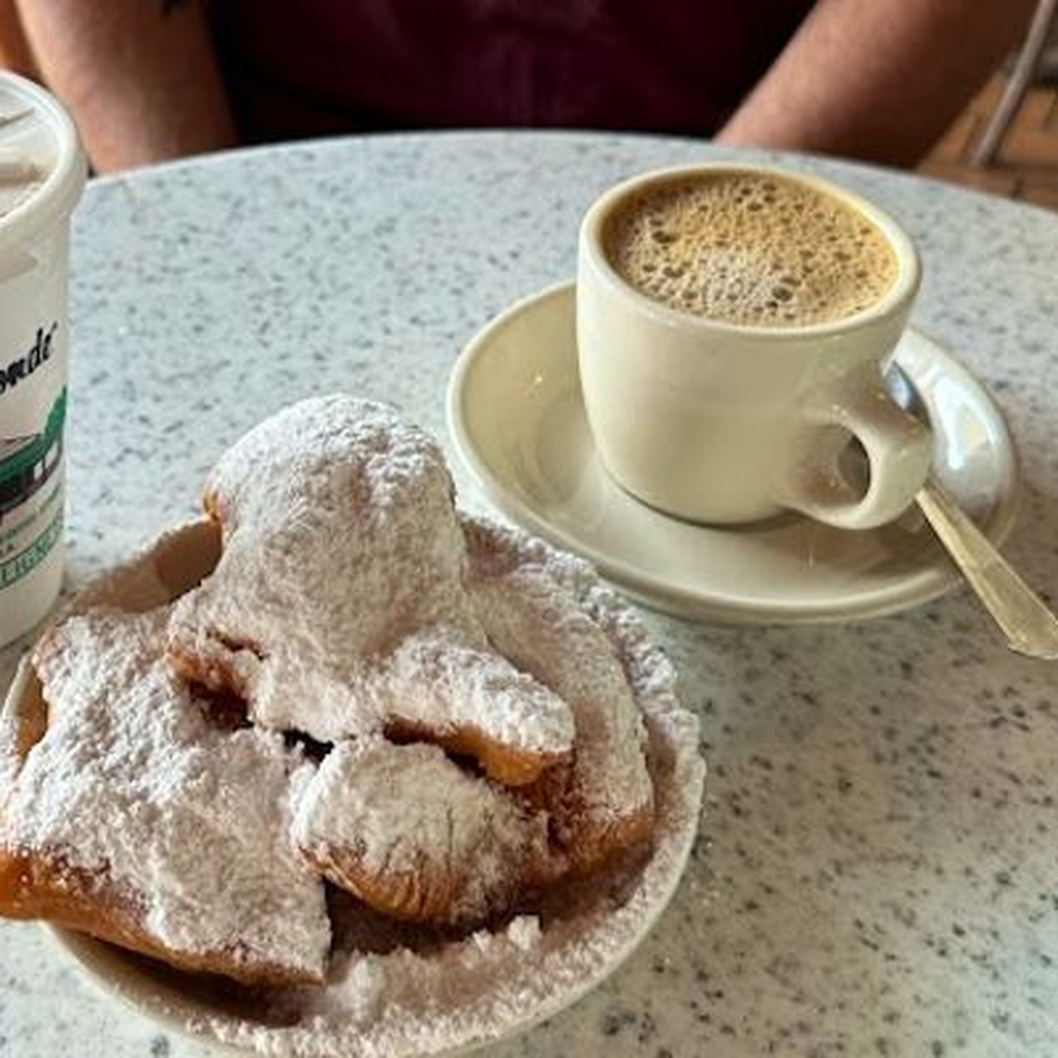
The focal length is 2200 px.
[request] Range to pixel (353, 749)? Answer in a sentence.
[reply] Pixel (353, 749) lies at roughly 43.7 cm from the camera.
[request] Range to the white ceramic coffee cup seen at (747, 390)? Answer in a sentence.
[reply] The white ceramic coffee cup seen at (747, 390) lies at roughly 54.1 cm from the camera.
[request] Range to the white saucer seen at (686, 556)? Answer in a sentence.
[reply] The white saucer seen at (686, 556) lies at roughly 56.8 cm from the camera.
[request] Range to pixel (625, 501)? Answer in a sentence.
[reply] Pixel (625, 501) lies at roughly 58.7 cm from the camera.
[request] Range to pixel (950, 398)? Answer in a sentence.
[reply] Pixel (950, 398) lies at roughly 59.9 cm from the camera.
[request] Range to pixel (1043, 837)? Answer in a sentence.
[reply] Pixel (1043, 837) lies at roughly 50.4 cm from the camera.
